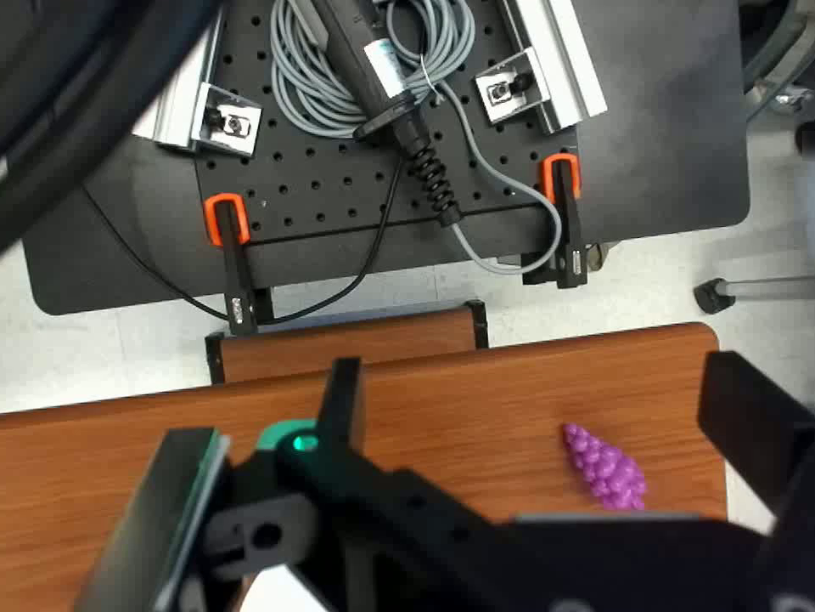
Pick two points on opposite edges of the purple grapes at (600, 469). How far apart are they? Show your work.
Real size: about 4.0 cm
Opposite edges: (585, 485), (620, 450)
Size in pixels = sqrt((620 - 585)^2 + (485 - 450)^2) = 49 px
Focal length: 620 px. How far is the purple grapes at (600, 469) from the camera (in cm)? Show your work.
Depth = focal length * real size / size in pixels = 620 * 4.0 / 49 = 50.6 cm
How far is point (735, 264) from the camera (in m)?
1.445
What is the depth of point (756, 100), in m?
0.972
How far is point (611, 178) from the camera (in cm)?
52.8
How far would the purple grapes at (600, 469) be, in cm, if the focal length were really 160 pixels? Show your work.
Depth = focal length * real size / size in pixels = 160 * 4.0 / 49 = 13.1 cm
